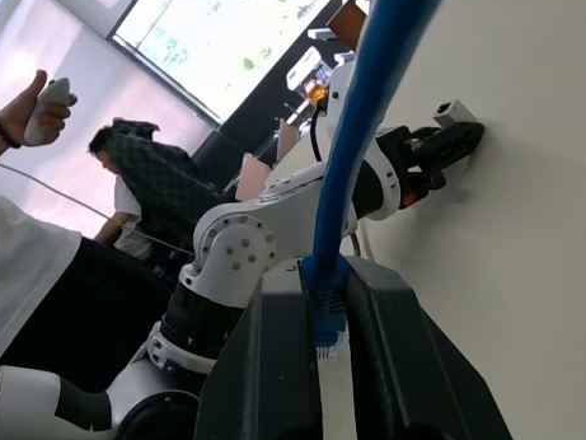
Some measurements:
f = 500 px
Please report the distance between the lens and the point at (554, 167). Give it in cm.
32.8 cm
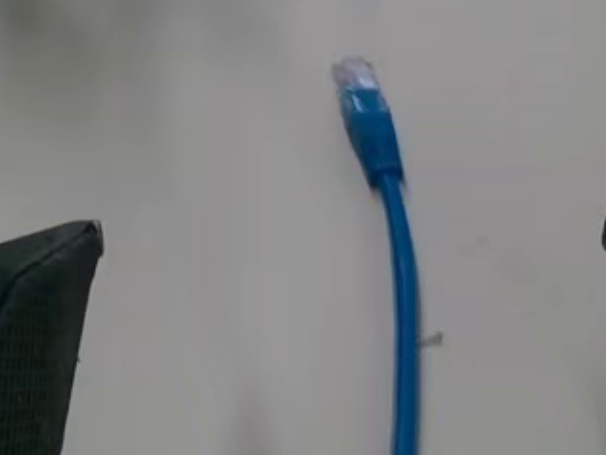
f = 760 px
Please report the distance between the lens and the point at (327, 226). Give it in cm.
20.0 cm
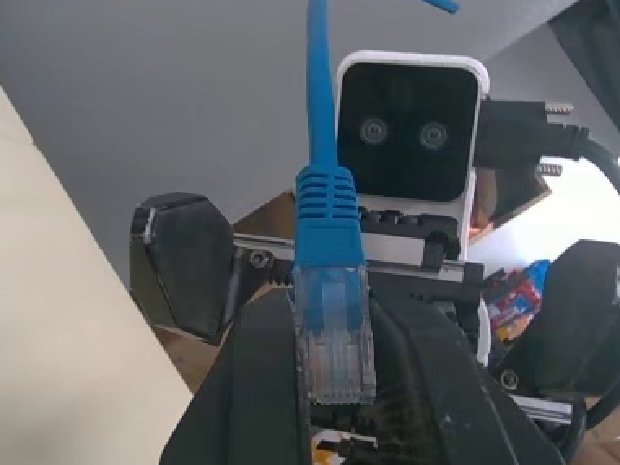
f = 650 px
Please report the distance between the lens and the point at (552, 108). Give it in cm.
18.9 cm
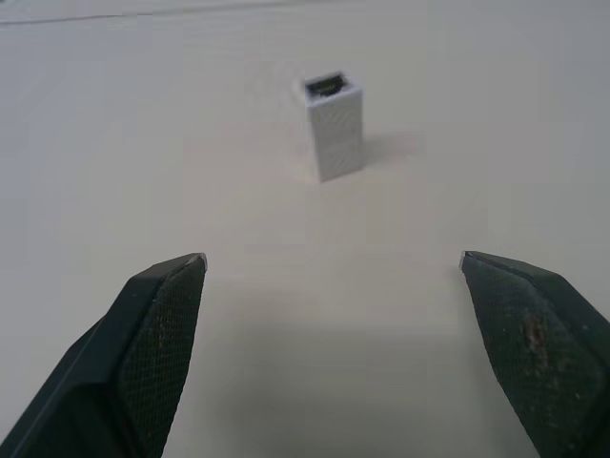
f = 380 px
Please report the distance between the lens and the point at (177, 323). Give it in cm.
7.8 cm
